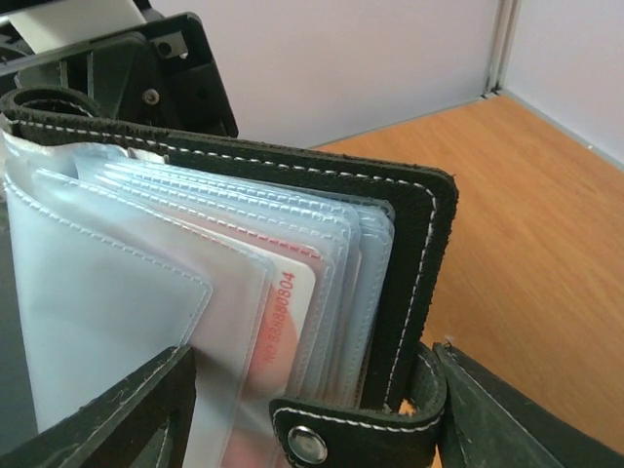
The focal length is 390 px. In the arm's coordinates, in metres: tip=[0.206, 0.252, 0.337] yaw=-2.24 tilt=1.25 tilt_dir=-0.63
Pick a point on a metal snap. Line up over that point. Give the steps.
Metal snap: at (306, 444)
Spot straight below the gripper: (311, 367)
Offset right in the image ~ 0.001 m
Offset up in the image ~ -0.020 m
Image right, in the arm's axes = (cos(yaw), sin(yaw)) = (cos(-2.24), sin(-2.24)) = (-0.620, -0.784)
Image up, in the arm's axes = (-sin(yaw), cos(yaw)) = (0.784, -0.620)
Move = offset right * image right + offset up * image up = 0.001 * (-0.620, -0.784) + (-0.020) * (0.784, -0.620) = (-0.016, 0.012) m
New position = tip + move = (0.206, 0.252) + (-0.016, 0.012) = (0.190, 0.264) m
Length of the move = sqrt((-0.016)**2 + 0.012**2) = 0.02000 m
Lined up before moving (within 0.02 m)? 0.02000 >= 0.02, so no
